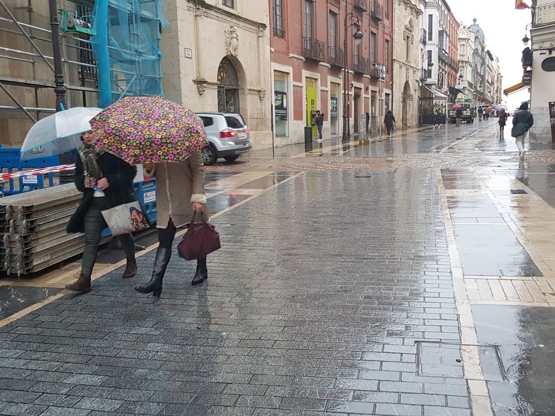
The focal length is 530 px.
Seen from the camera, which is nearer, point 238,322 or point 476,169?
point 238,322

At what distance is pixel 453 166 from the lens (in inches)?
604

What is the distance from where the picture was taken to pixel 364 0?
39.8 meters

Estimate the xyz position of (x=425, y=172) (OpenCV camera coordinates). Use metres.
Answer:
(3.99, -0.96, 14.06)

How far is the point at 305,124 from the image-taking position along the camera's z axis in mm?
31271

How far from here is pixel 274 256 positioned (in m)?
6.26

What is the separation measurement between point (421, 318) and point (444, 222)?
3795 mm

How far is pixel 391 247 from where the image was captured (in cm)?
644

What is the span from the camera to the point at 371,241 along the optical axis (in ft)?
22.3

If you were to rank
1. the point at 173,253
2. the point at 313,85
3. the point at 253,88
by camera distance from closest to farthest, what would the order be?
the point at 173,253 → the point at 253,88 → the point at 313,85

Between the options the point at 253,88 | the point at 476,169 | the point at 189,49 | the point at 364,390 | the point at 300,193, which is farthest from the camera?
the point at 253,88

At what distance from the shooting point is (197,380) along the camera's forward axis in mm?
3370

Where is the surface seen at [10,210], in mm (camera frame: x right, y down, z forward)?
(-2742, 29, 5662)

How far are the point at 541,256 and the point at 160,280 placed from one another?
4063 millimetres

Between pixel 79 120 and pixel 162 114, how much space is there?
82.8 inches

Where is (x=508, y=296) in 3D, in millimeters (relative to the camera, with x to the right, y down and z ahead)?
(2022, 780, 4529)

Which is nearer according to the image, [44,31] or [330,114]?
[44,31]

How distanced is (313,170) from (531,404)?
1290cm

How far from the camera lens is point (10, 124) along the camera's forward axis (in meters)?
15.1

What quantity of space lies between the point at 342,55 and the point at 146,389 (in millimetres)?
35797

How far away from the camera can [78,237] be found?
6358 mm

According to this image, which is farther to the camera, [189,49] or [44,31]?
[189,49]

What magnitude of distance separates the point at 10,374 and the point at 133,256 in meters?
2.18
